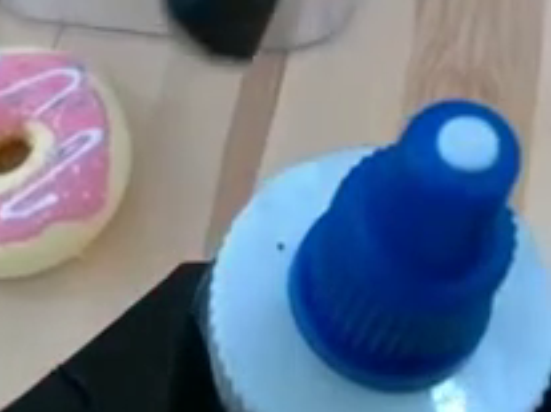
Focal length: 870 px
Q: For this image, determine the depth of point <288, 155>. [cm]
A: About 30.4 cm.
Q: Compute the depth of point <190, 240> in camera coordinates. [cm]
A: About 29.4 cm.
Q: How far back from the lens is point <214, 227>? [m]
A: About 0.295 m.
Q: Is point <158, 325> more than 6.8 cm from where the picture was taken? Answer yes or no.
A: Yes.
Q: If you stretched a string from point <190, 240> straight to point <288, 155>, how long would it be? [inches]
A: About 1.8 in.
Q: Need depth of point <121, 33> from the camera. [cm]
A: About 33.0 cm.
